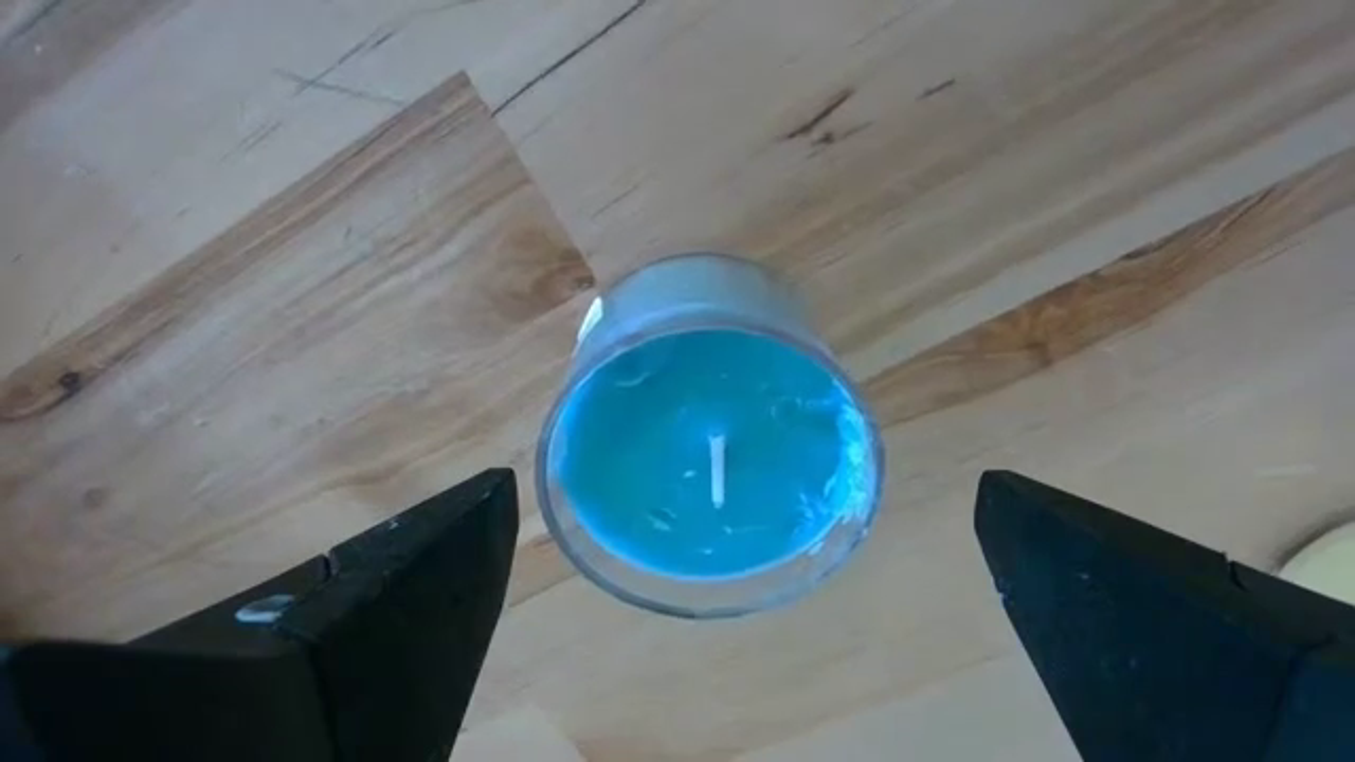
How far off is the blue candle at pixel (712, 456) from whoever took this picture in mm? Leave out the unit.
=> 108
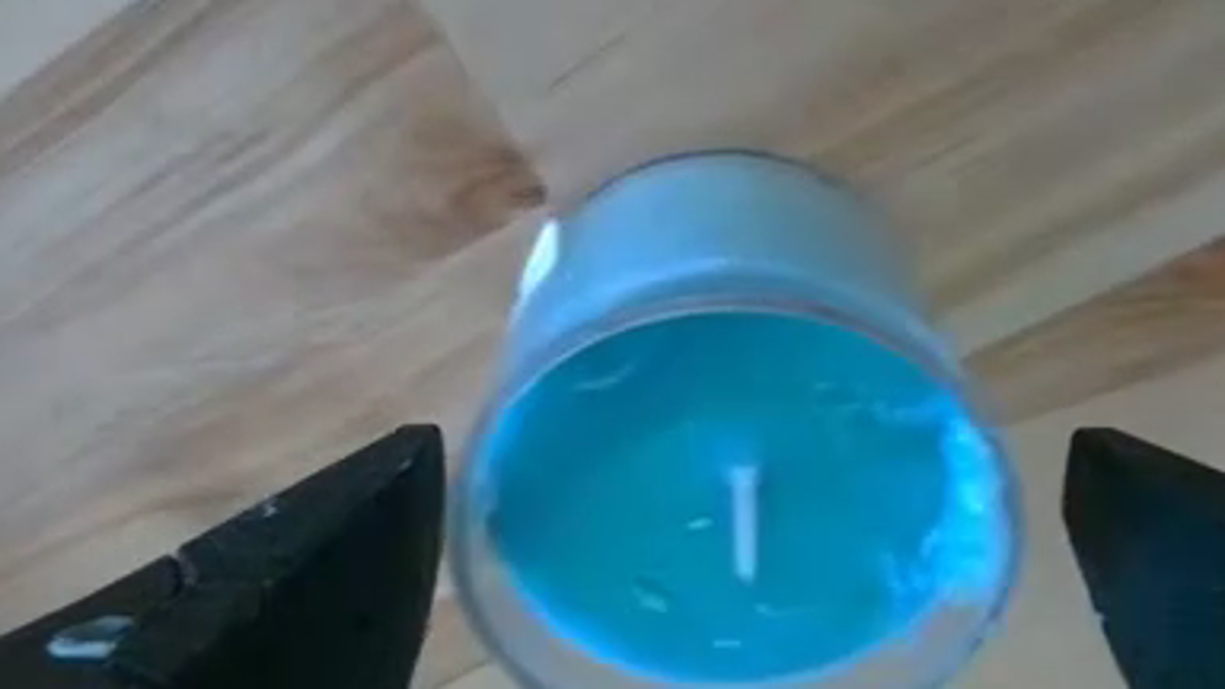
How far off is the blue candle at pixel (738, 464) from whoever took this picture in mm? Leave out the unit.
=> 96
